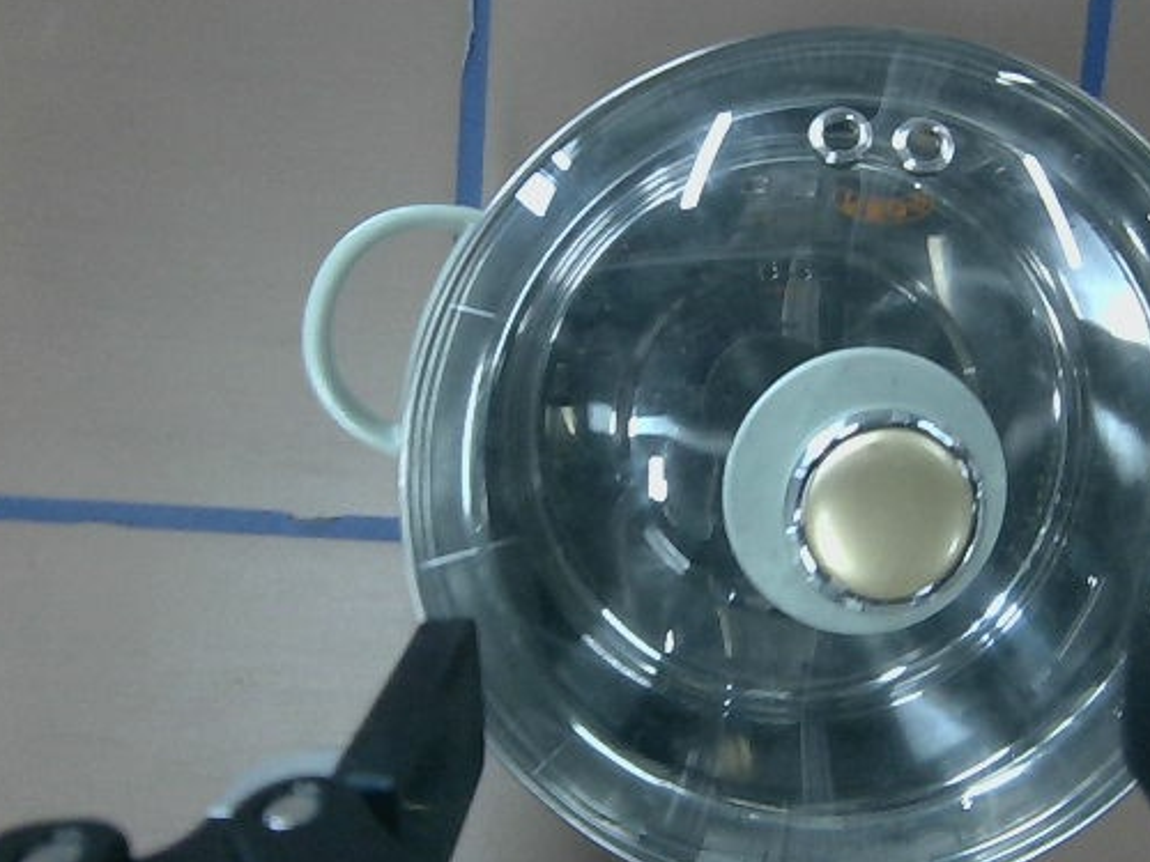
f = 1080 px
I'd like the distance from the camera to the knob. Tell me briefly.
Around 23.7 cm.

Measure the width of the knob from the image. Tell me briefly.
Just about 3.7 cm.

